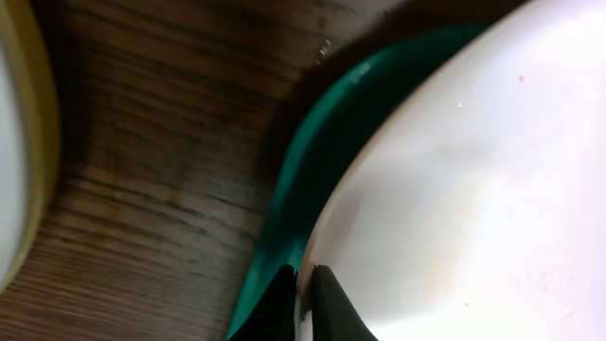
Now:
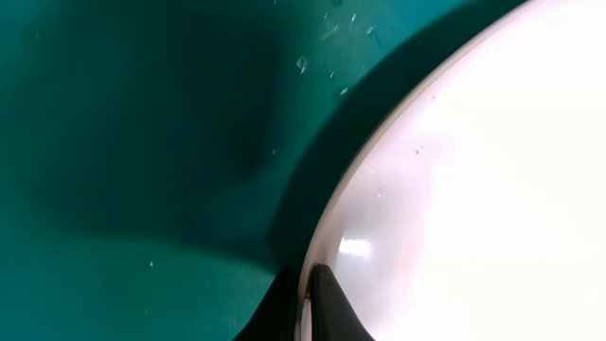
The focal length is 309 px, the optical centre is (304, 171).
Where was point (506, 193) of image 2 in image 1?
out of view
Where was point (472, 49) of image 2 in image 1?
out of view
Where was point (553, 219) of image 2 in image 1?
out of view
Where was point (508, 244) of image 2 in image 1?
out of view
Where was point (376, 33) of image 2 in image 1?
out of view
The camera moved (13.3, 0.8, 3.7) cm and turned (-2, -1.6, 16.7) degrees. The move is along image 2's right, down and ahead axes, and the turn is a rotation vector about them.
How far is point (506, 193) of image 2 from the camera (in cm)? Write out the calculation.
In image 1: out of view, so can't triangulate
Estimated depth ≈ 10.4 cm
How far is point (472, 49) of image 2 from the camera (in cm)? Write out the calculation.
In image 1: out of view, so can't triangulate
Estimated depth ≈ 8.4 cm
